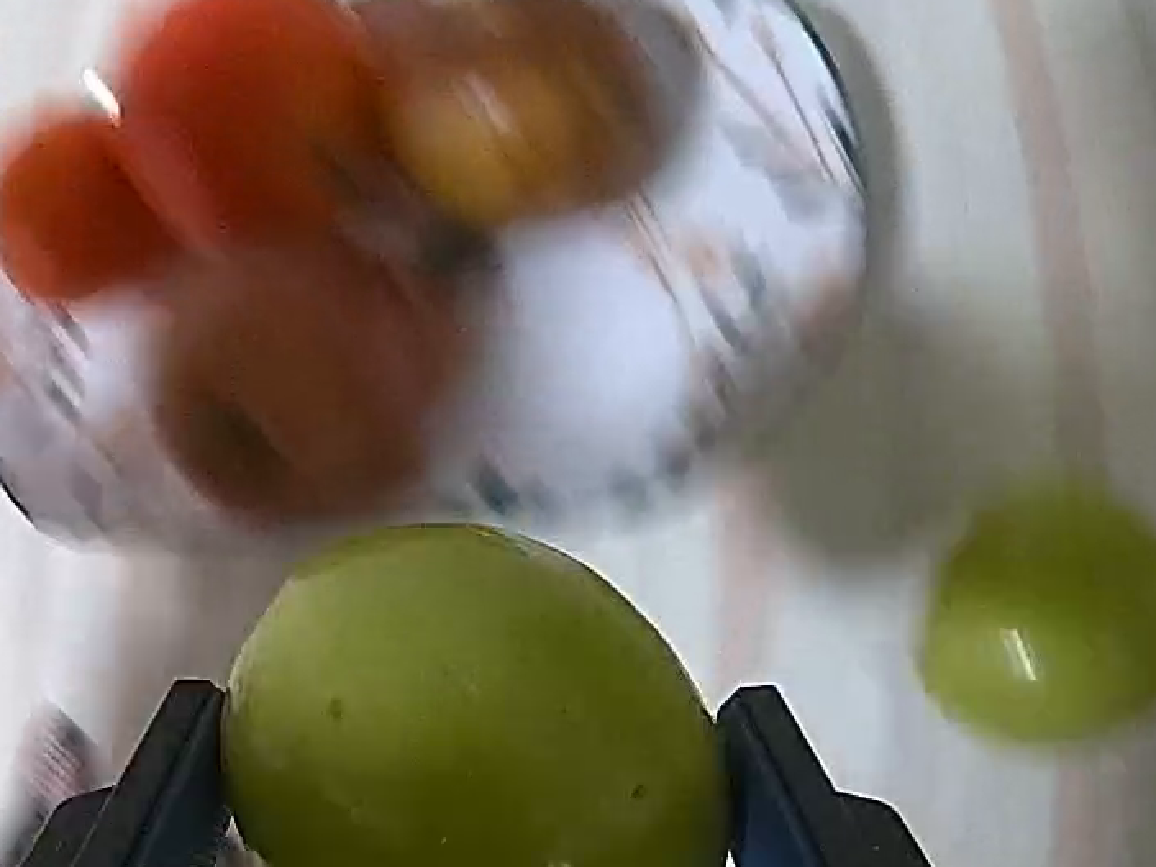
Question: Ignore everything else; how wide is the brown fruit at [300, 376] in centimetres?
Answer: 6.4

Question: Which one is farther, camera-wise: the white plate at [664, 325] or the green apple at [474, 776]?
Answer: white plate

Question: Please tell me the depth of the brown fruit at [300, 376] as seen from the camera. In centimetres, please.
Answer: 20.7

